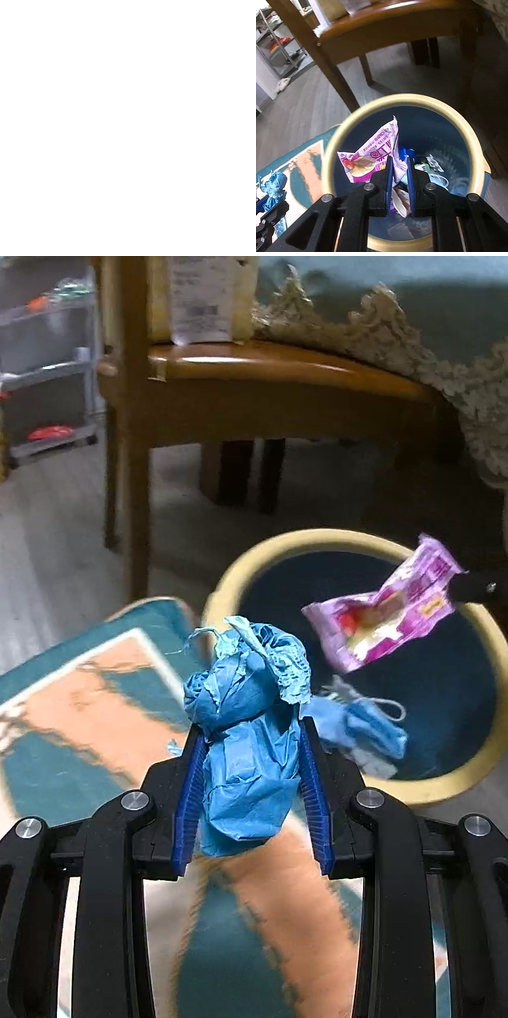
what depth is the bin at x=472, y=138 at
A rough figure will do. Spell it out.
sixteen centimetres

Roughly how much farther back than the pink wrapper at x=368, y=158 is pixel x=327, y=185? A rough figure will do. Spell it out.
five centimetres

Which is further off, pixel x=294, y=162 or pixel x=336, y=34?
pixel x=294, y=162

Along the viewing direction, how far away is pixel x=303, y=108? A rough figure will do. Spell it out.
eighty-eight centimetres

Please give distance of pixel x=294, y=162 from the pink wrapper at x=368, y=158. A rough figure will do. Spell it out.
twenty-seven centimetres

